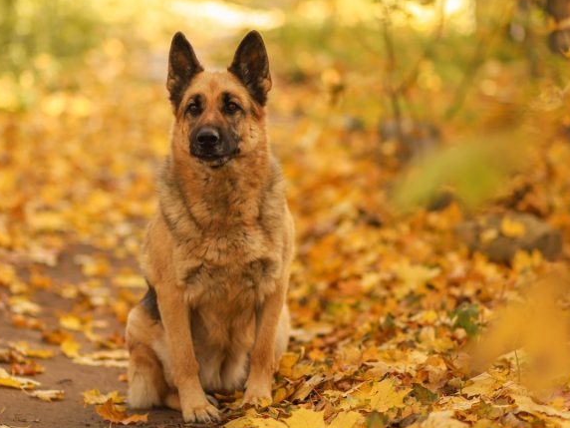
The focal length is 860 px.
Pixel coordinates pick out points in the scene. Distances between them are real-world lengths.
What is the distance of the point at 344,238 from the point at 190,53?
3.84 m

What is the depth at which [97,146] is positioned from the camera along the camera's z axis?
1460 centimetres

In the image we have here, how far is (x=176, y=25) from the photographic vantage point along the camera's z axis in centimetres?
2851

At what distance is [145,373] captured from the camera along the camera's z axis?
18.4 feet

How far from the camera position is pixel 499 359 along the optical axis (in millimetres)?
5378

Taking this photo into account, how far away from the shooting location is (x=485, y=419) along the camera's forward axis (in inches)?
156

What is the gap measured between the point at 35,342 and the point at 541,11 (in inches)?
289

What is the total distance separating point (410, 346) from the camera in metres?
5.96

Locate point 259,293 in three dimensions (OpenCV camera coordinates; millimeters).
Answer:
(-162, 502, 5470)

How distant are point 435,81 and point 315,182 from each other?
6377mm

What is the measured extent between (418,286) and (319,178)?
4473 millimetres

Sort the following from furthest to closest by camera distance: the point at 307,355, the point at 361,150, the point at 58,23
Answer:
the point at 58,23, the point at 361,150, the point at 307,355

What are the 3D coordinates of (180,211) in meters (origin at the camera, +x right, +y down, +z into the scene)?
(-0.67, -0.02, 5.55)

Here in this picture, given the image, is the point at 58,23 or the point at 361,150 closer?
the point at 361,150

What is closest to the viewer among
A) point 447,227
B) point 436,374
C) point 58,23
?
point 436,374

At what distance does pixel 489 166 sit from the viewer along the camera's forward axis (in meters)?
1.83

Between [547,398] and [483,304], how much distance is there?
8.01 ft

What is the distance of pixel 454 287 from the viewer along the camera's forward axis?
24.1ft

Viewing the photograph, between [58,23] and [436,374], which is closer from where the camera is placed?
[436,374]

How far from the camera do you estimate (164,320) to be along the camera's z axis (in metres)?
5.45

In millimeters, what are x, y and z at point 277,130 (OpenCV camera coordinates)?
(-133, -1442, 14901)

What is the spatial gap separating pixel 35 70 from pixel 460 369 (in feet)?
49.1

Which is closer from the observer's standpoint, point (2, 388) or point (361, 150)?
point (2, 388)
